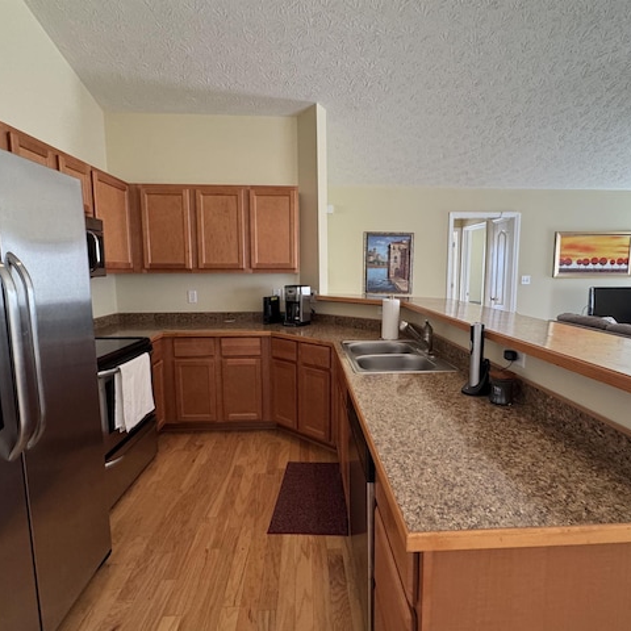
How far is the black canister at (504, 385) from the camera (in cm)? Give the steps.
Edge pixels: (504, 369), (504, 406)
True size ≈ 13.6 cm
Size in the image = 406 − 369 = 37 px
Focal length ≈ 370 px
Distance = focal length × true size ÷ size in the image = 370 × 13.6 ÷ 37 = 136.0 cm
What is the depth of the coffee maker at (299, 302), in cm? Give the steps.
Edge pixels: (298, 284), (298, 326)
True size ≈ 37.2 cm
Size in the image = 326 − 284 = 42 px
Distance = focal length × true size ÷ size in the image = 370 × 37.2 ÷ 42 = 327.7 cm
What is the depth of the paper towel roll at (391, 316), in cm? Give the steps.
Edge pixels: (391, 298), (390, 340)
True size ≈ 29.4 cm
Size in the image = √((391 − 390)² + (340 − 298)²) = 42 px
Distance = focal length × true size ÷ size in the image = 370 × 29.4 ÷ 42 = 259.0 cm
